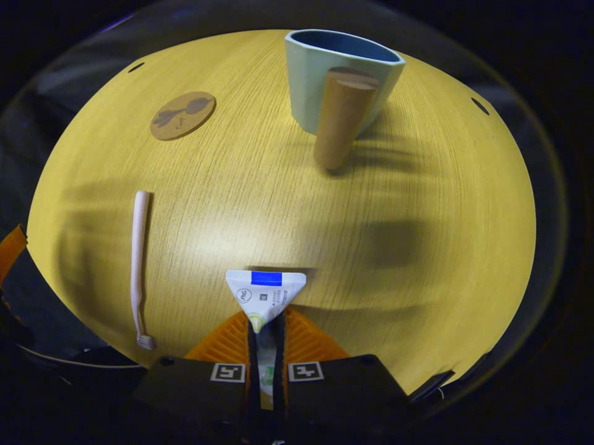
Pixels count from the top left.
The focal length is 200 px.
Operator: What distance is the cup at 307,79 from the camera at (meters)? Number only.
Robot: 0.096
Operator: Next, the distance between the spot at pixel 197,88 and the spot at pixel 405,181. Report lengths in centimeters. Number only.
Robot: 27.3
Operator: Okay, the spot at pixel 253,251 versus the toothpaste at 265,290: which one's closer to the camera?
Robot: toothpaste at 265,290
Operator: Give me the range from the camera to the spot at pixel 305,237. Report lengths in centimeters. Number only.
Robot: 15.0
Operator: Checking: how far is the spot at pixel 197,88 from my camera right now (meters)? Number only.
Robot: 0.180
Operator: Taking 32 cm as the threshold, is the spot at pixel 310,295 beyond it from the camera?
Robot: Nope
